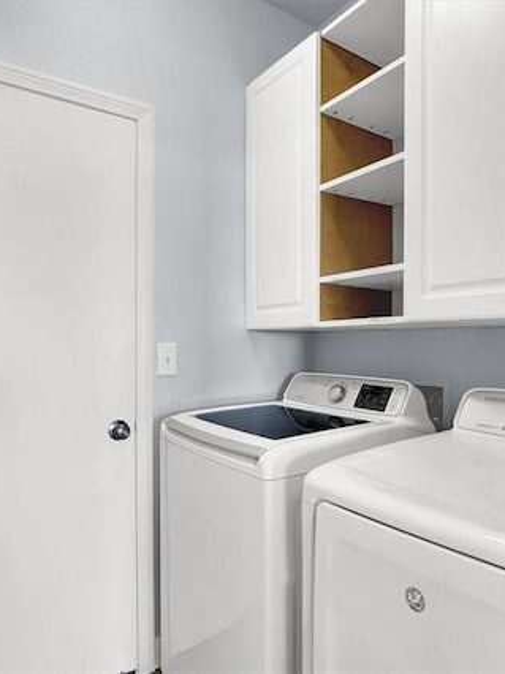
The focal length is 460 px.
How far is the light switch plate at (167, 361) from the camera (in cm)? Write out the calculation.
Edges: (167, 342), (167, 376)
Physical span ≈ 13.5 cm
Span in the image = 376 - 342 = 34 px
Distance from the camera = focal length · physical span / span in the image = 460 · 13.5 / 34 = 182.6 cm
